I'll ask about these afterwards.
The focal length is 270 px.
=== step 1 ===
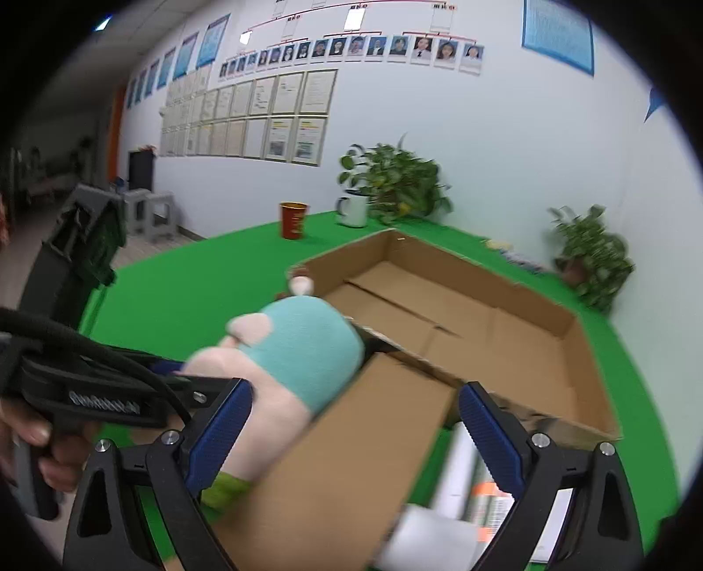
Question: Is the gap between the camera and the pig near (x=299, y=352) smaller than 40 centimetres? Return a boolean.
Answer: True

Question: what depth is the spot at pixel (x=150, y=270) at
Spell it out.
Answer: Forty-two centimetres

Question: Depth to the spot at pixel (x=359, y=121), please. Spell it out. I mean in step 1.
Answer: One hundred twenty centimetres

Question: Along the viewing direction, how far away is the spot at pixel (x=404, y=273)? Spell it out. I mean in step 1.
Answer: Fifty-eight centimetres

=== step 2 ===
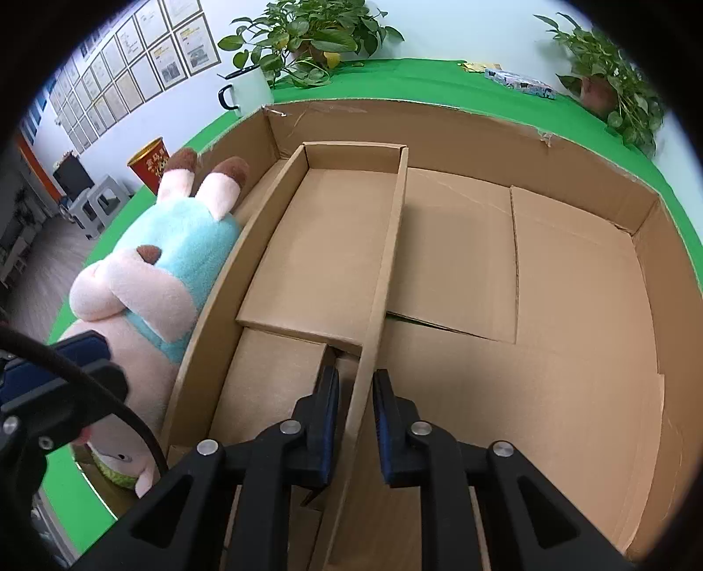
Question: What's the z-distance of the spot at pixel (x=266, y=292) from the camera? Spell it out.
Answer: Fifteen centimetres

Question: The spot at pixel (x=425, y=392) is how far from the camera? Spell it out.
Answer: Fifteen centimetres

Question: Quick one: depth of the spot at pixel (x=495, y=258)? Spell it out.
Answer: Nineteen centimetres

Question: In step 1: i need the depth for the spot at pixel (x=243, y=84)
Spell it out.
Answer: One hundred thirty-eight centimetres

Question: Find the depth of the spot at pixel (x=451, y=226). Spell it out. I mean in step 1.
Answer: One hundred nineteen centimetres

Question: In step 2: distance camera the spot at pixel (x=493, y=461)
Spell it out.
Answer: Six centimetres

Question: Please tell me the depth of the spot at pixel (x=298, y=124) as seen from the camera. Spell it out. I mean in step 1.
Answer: One hundred thirty-seven centimetres

